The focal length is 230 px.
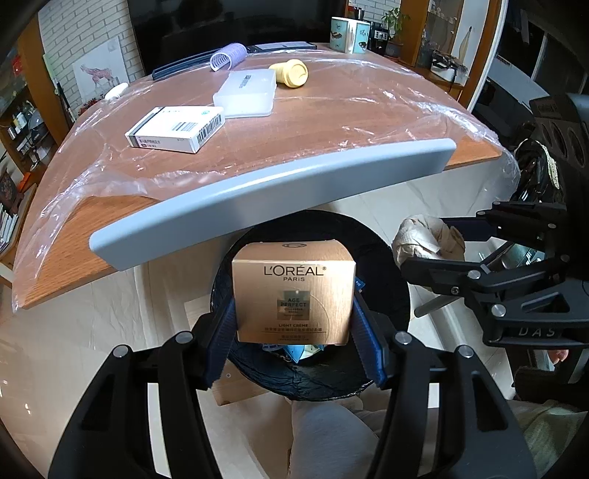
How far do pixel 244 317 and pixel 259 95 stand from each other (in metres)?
0.182

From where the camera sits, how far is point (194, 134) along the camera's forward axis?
0.491 feet

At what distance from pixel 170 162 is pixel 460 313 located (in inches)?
48.29

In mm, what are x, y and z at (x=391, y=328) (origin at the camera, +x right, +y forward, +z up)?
(41, 82, -36)

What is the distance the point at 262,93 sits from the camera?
173 mm

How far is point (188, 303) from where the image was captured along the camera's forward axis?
46.2 centimetres

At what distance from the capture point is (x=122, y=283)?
1.391 ft

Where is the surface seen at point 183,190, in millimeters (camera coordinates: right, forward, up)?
(-75, 141, 35)

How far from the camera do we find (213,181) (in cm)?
14.6

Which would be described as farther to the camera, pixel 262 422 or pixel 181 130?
pixel 262 422

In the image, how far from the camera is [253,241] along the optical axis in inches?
11.37

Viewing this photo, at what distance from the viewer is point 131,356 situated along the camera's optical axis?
2.35 inches

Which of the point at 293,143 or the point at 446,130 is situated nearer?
the point at 293,143

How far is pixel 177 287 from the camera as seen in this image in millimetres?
918

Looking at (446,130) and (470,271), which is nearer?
(470,271)

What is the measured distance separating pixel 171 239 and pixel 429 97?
0.378 m

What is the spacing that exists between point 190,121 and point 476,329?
132.9 cm

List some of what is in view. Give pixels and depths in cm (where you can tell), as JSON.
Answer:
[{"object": "clear plastic case", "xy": [247, 94]}, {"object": "wad", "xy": [423, 240], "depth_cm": 12.0}, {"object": "yellow cap", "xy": [293, 73], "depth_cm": 20.4}, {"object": "wooden table", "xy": [331, 122], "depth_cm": 18.5}, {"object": "open black-lined trash bin", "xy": [383, 273], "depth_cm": 28.8}, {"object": "purple roller", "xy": [228, 55], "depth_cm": 24.8}]
